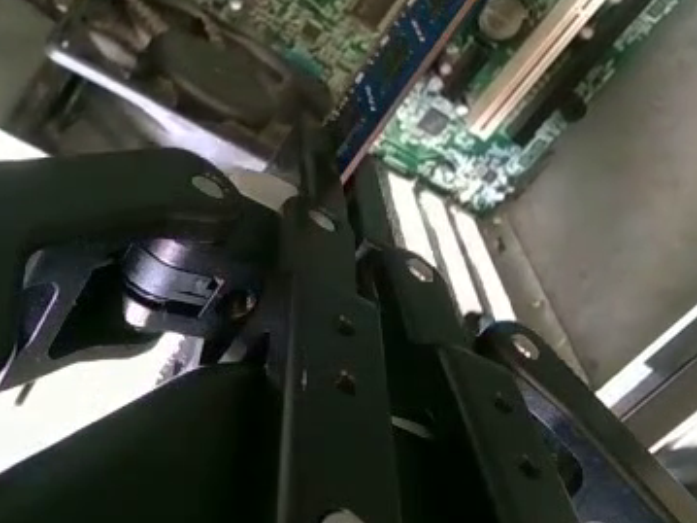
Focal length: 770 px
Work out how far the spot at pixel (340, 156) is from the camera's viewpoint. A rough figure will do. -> 6 inches
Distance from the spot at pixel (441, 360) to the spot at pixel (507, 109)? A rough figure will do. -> 10 inches
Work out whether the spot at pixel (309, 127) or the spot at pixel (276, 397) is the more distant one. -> the spot at pixel (309, 127)
